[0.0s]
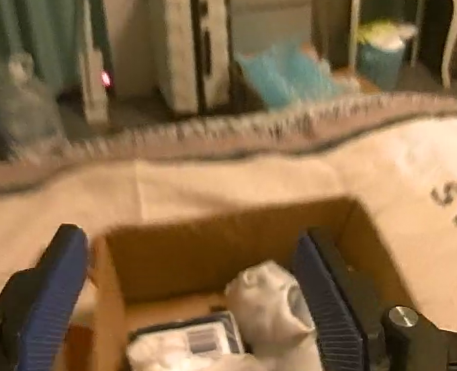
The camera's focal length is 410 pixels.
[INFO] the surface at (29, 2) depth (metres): 1.68
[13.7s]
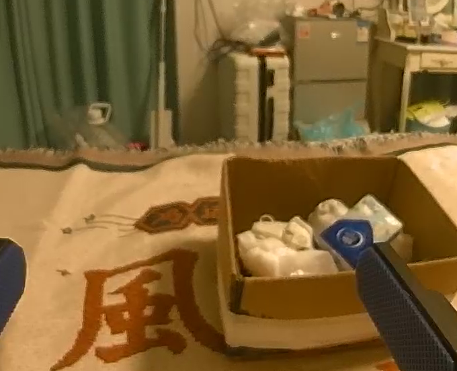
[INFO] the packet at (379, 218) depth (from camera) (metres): 0.40
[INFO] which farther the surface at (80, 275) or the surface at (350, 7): surface at (350, 7)
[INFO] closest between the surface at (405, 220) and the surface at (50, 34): surface at (405, 220)
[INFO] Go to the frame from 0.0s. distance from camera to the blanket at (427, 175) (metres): 0.48
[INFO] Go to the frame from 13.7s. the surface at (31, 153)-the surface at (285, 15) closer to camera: surface at (31, 153)
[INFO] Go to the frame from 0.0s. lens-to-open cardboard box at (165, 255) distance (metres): 0.34
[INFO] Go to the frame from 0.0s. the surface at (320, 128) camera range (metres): 0.59
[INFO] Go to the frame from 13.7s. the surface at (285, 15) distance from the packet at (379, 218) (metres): 1.64
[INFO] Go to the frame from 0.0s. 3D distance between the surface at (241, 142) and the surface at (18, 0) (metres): 1.73
